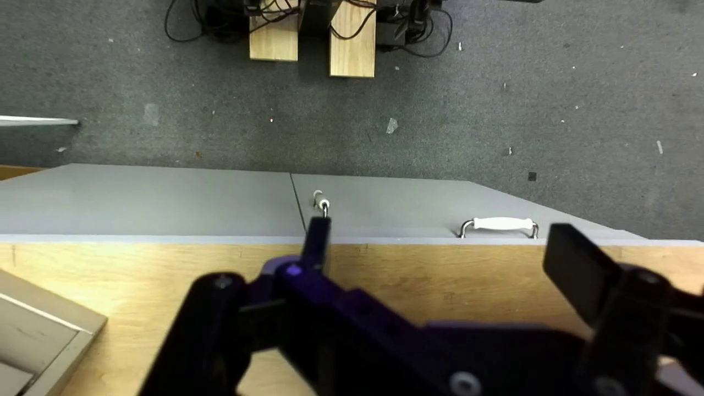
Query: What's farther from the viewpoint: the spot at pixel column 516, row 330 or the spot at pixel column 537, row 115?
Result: The spot at pixel column 537, row 115
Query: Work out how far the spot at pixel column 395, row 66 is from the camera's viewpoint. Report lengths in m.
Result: 1.31 m
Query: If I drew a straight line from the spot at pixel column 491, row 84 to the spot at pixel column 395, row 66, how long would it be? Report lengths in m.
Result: 0.35 m
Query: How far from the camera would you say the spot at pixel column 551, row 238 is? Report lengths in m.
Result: 0.16 m
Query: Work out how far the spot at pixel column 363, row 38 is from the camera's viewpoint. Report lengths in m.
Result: 1.16 m
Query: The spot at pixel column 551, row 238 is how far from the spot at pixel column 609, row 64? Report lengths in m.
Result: 1.63 m
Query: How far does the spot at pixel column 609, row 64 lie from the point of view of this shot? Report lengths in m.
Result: 1.46 m
